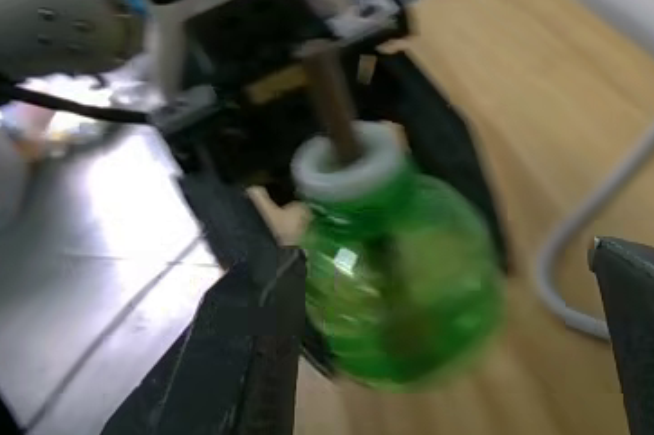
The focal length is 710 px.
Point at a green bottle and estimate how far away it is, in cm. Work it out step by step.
Pixel: (405, 298)
Opposite edges: (386, 127), (414, 387)
Size in the image = sqrt((414 - 386)^2 + (387 - 127)^2) = 262 px
True size ≈ 5.4 cm
Distance from the camera = focal length * true size / size in the image = 710 * 5.4 / 262 = 14.6 cm
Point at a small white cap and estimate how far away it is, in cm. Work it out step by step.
Pixel: (322, 181)
Opposite edges: (295, 182), (400, 145)
Size in the image = sqrt((400 - 295)^2 + (182 - 145)^2) = 111 px
True size ≈ 2.2 cm
Distance from the camera = focal length * true size / size in the image = 710 * 2.2 / 111 = 14.1 cm
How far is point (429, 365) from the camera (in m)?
0.144
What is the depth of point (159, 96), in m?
0.185
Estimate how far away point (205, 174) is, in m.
0.184
